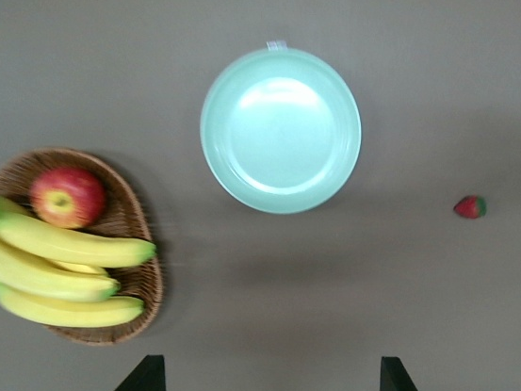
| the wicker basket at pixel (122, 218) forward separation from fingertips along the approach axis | 33 cm |
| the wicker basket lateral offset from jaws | 22 cm left |
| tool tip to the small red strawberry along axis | 33 cm |
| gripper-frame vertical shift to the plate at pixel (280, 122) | 17 cm up |
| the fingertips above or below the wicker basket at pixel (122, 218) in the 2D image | below |
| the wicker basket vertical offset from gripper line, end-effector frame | 4 cm up |
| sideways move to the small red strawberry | 24 cm right |
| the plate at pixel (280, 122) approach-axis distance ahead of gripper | 31 cm |
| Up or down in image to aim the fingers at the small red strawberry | up |
